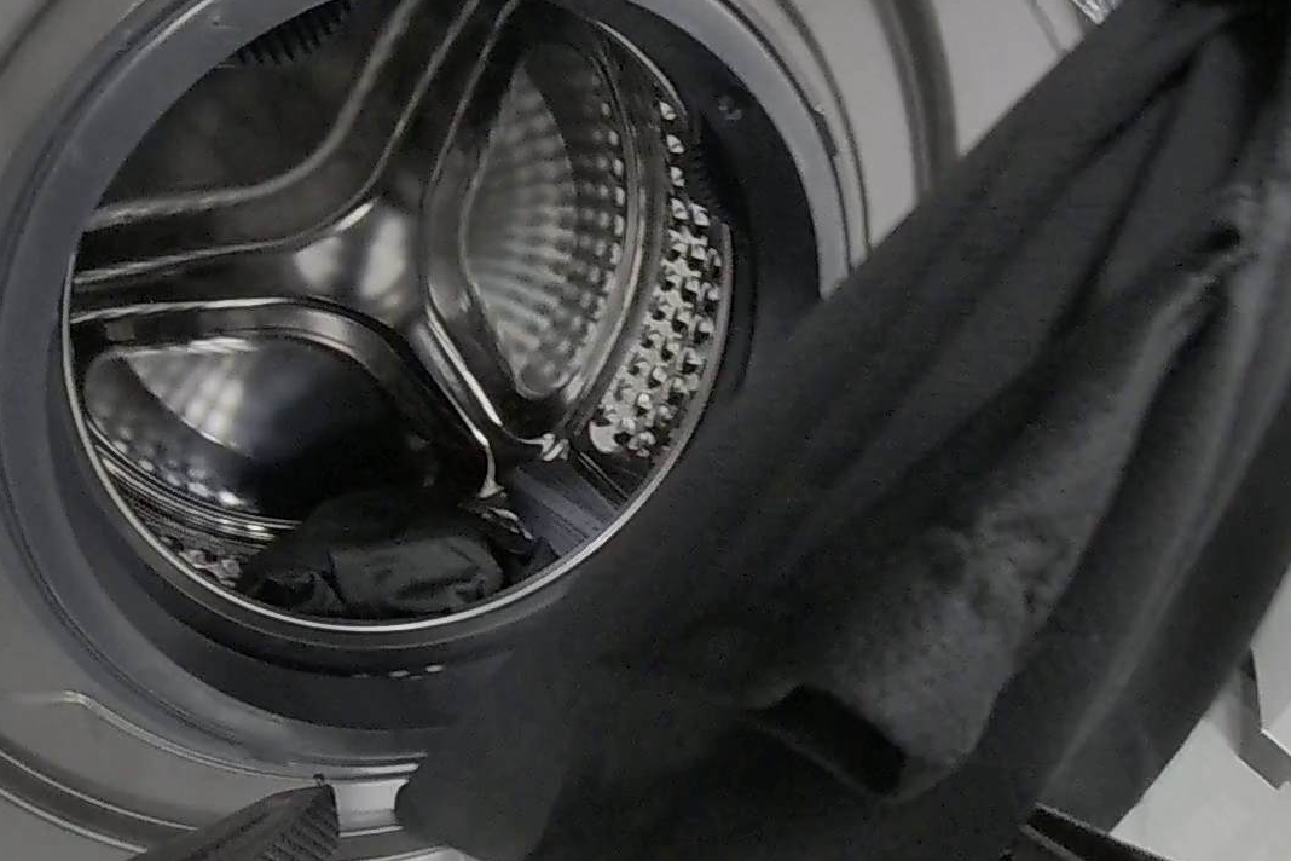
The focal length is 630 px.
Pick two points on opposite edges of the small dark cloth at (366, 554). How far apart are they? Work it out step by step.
True size ≈ 18.8 cm
Endpoints: (259, 554), (545, 554)
Size in pixels = 545 − 259 = 286 px
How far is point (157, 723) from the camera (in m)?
0.182
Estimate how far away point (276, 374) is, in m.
0.428
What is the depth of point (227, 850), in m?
0.067
